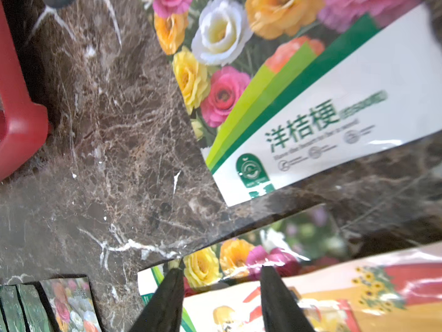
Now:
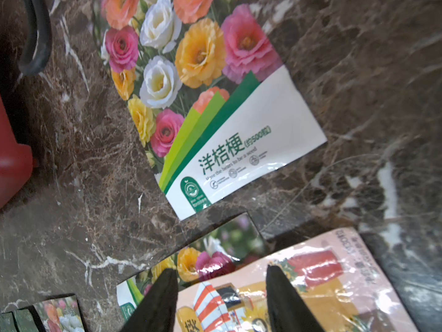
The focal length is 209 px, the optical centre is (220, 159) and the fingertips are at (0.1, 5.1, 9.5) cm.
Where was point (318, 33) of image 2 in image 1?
out of view
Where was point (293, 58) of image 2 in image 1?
out of view
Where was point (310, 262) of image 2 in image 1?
[421, 275]
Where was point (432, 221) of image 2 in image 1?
out of view
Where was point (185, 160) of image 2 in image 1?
[246, 133]
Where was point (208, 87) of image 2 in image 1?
[291, 38]
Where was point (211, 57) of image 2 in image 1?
out of view
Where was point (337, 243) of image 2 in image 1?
out of view
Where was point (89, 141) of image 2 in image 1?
[117, 105]
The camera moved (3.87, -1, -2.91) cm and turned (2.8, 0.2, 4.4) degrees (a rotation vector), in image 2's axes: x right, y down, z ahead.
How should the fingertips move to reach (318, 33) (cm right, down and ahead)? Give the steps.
In image 1: out of view, so can't triangulate
Depth ≈ 10.4 cm
Right of the camera ≈ 4.9 cm
Down from the camera ≈ -5.8 cm
From the fingertips = (right, down, depth) - fingertips = (4.9, -5.8, 10.4) - (0.1, 5.1, 9.5) = (4.8, -10.9, 0.9) cm
Would closing now pinch that exact spot? no
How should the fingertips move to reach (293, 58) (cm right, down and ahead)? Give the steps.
In image 1: out of view, so can't triangulate
Depth ≈ 11.1 cm
Right of the camera ≈ 3.9 cm
Down from the camera ≈ -5.0 cm
From the fingertips = (right, down, depth) - fingertips = (3.9, -5.0, 11.1) - (0.1, 5.1, 9.5) = (3.8, -10.1, 1.6) cm
Would closing now pinch that exact spot? no
